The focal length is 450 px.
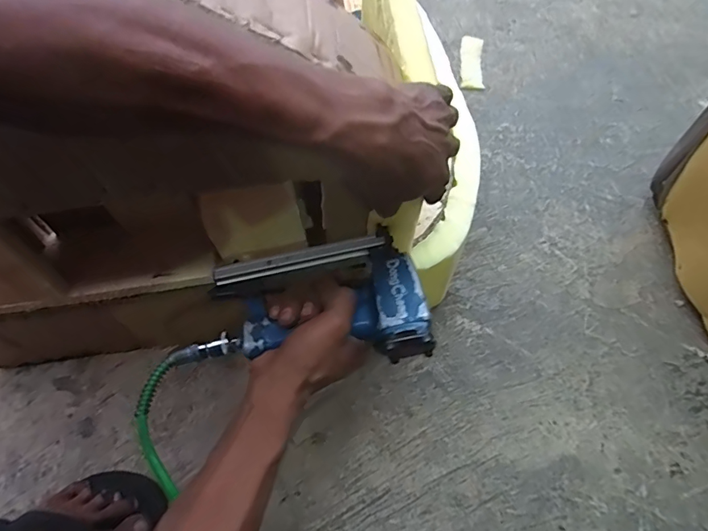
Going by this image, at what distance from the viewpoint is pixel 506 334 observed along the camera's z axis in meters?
0.662

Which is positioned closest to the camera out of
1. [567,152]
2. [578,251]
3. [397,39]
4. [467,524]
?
[397,39]

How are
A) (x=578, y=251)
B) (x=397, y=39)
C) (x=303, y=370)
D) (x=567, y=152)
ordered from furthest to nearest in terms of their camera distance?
(x=567, y=152) → (x=578, y=251) → (x=397, y=39) → (x=303, y=370)

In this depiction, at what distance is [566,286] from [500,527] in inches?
13.95

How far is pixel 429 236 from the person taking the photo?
57.4cm

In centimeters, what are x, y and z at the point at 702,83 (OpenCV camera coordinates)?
(70.0, -36.6, 91.3)

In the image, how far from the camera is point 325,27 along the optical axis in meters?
0.332

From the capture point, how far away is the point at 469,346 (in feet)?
2.149

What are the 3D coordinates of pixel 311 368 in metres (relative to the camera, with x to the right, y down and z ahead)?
(-0.035, 0.085, 0.375)

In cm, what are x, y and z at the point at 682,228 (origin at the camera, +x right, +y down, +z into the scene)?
(47.3, -5.4, 65.4)

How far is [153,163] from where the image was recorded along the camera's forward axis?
0.357 metres

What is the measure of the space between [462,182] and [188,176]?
0.370 m

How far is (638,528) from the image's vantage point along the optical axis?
0.534 metres

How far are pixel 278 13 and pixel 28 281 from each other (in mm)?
400

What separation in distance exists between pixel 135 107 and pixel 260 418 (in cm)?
24.4

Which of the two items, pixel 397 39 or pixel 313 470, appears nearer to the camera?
pixel 397 39

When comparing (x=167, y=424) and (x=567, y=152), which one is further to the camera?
(x=567, y=152)

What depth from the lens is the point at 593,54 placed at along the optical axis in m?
0.968

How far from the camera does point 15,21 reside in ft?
0.585

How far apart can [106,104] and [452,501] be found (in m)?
0.555

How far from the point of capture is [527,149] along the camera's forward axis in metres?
0.844

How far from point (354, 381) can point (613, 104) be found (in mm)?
744

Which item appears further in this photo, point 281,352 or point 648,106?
point 648,106
